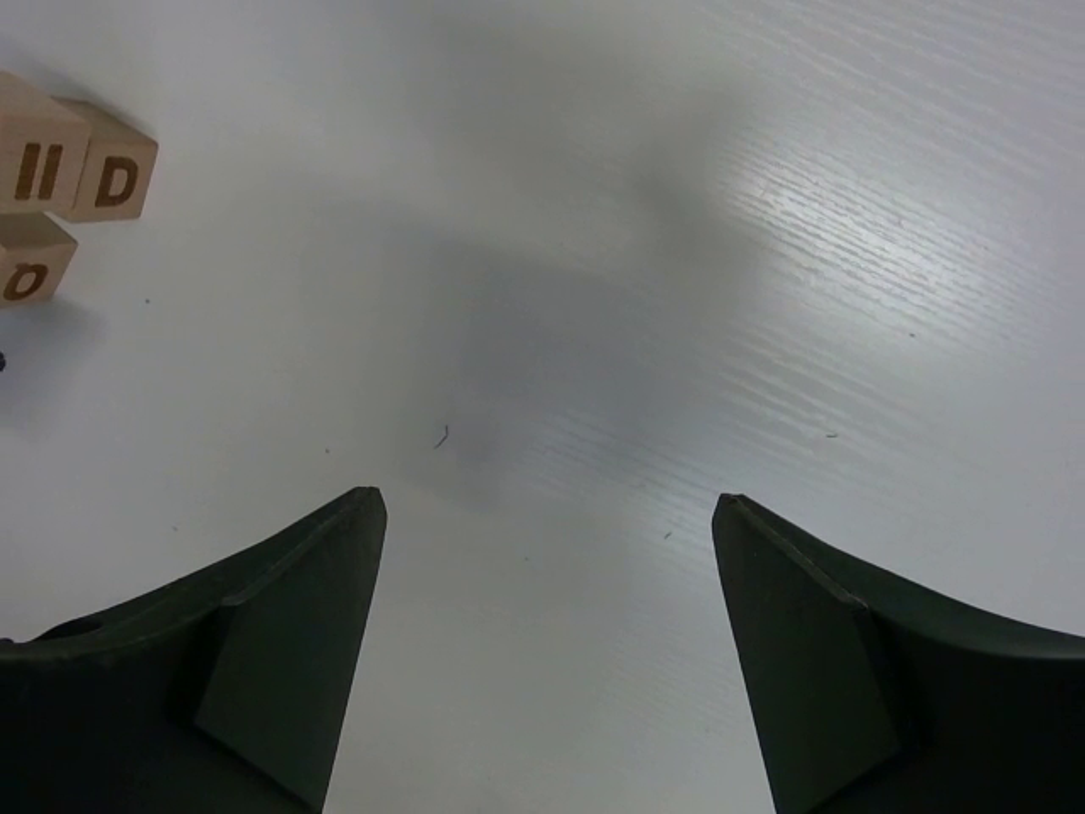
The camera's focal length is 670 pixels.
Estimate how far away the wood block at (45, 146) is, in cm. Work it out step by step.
Real size ≈ 3.4 cm
Endpoints: (45, 94), (45, 209)
Size in the image = 209 - 94 = 115 px
Depth = focal length · real size / size in the image = 670 · 3.4 / 115 = 19.8 cm
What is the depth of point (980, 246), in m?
0.196
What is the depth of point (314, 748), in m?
0.108
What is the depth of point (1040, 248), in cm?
19.3
